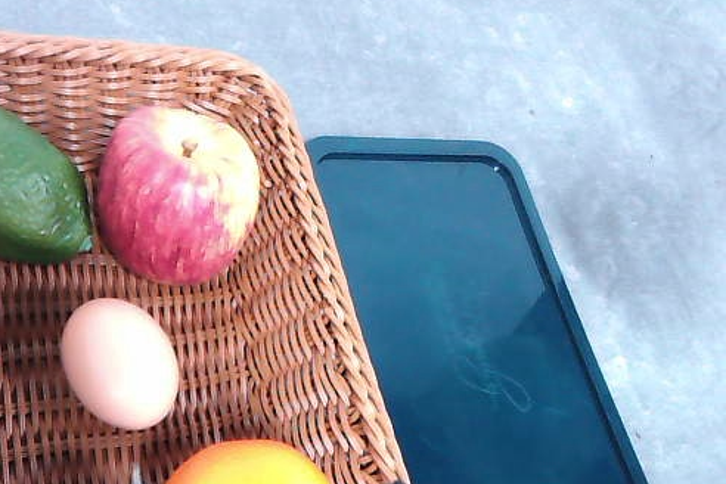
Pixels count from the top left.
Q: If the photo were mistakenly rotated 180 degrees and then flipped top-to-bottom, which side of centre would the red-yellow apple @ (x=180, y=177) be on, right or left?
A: right
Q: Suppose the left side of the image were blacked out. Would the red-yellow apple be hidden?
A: yes
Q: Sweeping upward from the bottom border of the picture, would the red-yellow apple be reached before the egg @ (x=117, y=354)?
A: no
